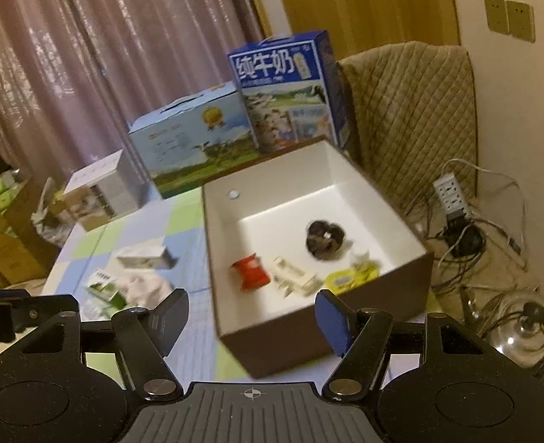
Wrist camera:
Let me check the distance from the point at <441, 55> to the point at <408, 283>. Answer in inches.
27.8
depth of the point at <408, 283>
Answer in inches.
12.8
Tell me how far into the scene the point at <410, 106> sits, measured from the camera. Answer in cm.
75.8
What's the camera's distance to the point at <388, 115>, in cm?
76.5
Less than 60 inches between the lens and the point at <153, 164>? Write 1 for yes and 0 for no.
1
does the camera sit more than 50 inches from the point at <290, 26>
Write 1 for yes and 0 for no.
0
